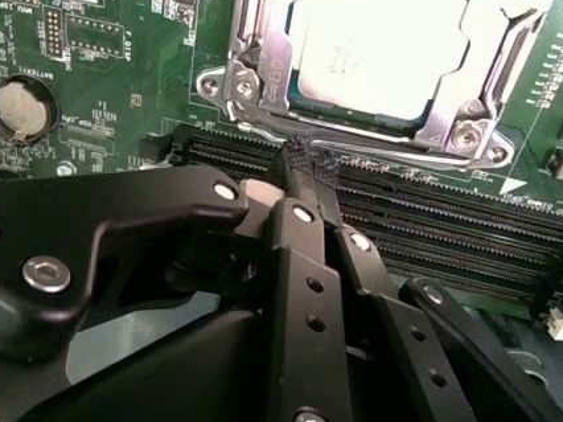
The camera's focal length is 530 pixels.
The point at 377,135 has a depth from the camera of 0.16 metres.
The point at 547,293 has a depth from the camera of 0.18 metres.
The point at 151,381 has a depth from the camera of 0.07 metres.
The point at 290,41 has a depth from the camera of 0.15 metres.
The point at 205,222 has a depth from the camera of 0.10 metres.
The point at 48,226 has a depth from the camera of 0.08 metres.
